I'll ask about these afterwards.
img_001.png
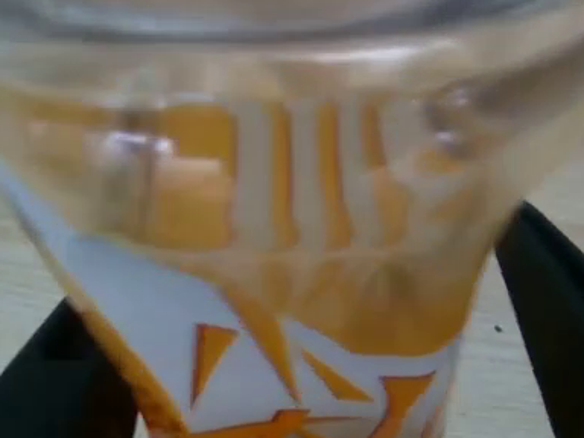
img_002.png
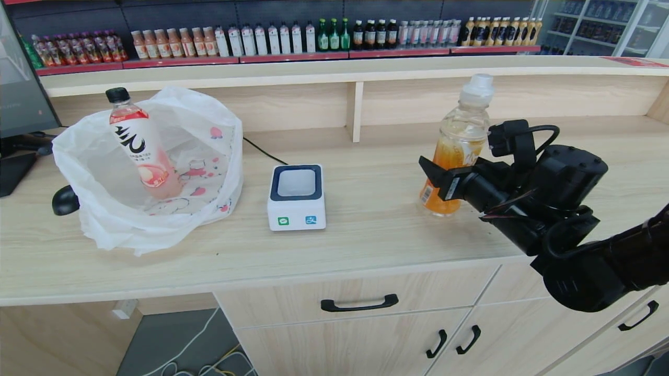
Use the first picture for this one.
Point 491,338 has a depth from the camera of 20.6 centimetres.
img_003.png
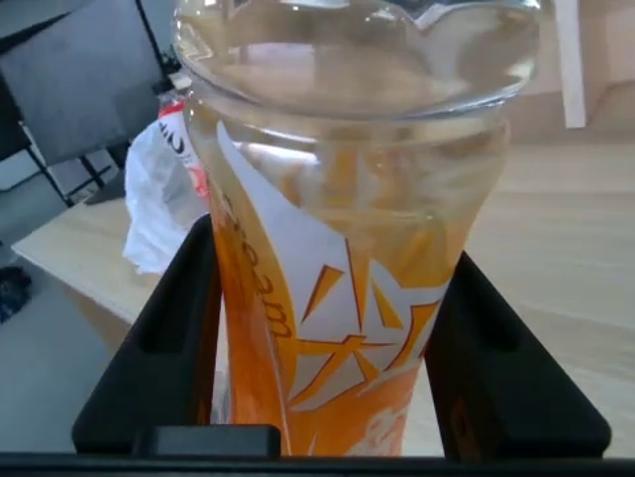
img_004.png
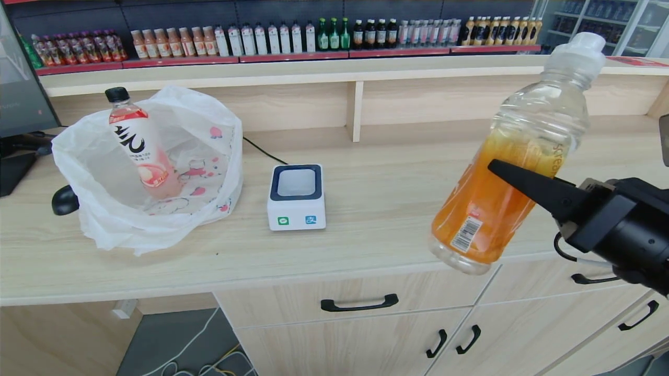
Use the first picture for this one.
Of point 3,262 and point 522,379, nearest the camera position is point 522,379.
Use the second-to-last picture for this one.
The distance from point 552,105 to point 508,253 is 27.4 centimetres.
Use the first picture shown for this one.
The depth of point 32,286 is 24.8 centimetres.
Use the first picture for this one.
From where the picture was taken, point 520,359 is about 19.7 centimetres away.
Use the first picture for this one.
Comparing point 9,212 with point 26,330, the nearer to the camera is point 26,330.
